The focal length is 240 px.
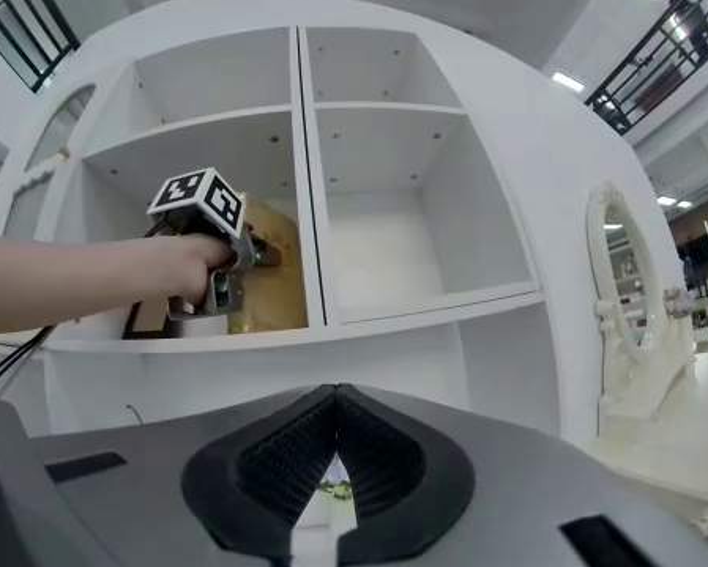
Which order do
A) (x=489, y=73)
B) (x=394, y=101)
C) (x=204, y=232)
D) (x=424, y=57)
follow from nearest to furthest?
(x=204, y=232), (x=424, y=57), (x=394, y=101), (x=489, y=73)

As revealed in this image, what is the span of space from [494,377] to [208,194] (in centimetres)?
51.5

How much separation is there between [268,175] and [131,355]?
1.526 ft

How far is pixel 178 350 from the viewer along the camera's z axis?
8.51 inches

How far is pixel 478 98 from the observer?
0.67 m

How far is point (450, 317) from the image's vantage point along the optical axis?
0.26m

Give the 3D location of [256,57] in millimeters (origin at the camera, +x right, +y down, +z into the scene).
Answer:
(-228, -530, 395)

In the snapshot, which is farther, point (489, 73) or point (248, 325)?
point (489, 73)

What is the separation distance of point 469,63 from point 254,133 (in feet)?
3.44

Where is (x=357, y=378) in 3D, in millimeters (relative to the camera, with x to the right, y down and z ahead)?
(7, 189, 459)

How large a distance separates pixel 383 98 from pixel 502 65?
84.0 cm

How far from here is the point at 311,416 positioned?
8.6cm

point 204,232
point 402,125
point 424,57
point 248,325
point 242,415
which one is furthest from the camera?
point 424,57

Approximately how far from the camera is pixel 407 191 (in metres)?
0.55

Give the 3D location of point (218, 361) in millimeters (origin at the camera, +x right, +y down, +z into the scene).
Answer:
(-270, 161, 430)

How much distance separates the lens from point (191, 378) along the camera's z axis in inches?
16.30

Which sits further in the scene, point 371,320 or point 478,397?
point 478,397

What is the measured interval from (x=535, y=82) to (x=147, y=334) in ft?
5.76

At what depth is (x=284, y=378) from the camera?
0.44 m

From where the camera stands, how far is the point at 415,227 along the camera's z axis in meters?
0.54

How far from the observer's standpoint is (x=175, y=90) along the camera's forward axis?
16.03 inches

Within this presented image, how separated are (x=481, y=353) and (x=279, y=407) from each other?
44.5cm
